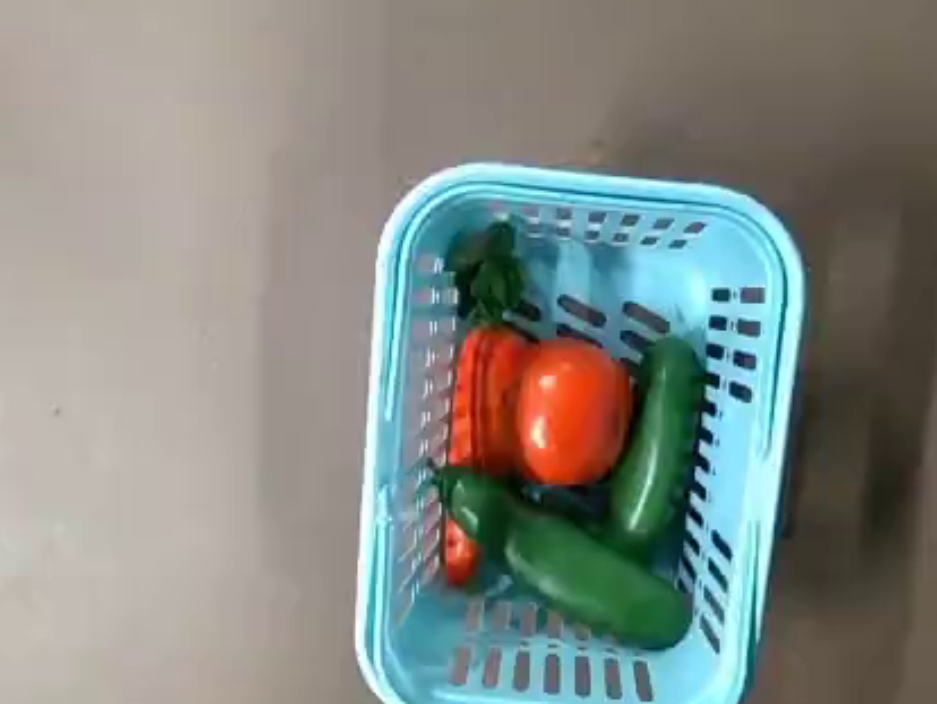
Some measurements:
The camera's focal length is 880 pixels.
The tomato at <571, 413> is roughly 67 millimeters across.
The physical width of the green vegetable at <546, 553> comes out to 44 millimeters.
The real-world length of the green vegetable at <546, 553> comes to approximately 168 millimeters.
The z-distance from the camera to the green vegetable at <546, 553> is 507 millimeters.
The tomato at <571, 413> is at a depth of 495 millimeters.
